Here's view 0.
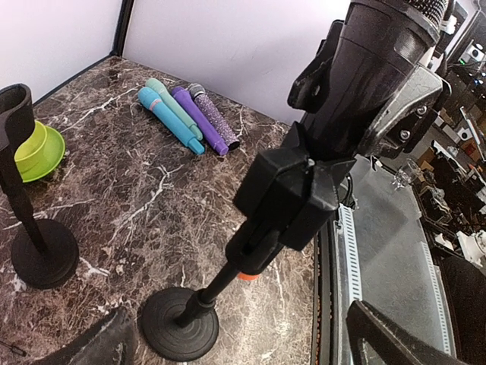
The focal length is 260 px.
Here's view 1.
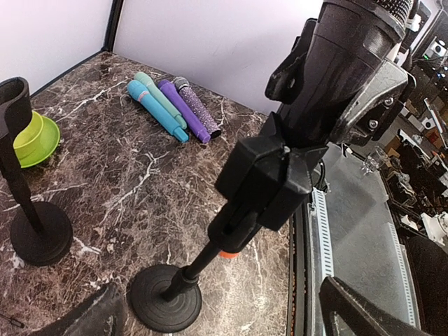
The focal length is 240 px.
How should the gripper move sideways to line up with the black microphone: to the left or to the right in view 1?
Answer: right
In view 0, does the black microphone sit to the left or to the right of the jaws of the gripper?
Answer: right
